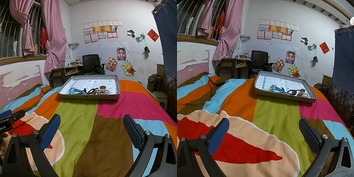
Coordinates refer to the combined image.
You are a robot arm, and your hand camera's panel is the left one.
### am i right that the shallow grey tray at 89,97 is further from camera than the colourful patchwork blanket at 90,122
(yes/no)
yes

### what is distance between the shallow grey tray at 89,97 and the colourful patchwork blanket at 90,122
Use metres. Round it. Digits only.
0.13

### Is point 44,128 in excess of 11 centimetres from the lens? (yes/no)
no

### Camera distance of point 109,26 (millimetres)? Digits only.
1858

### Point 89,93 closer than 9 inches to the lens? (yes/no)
no

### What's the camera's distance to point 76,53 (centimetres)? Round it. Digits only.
236

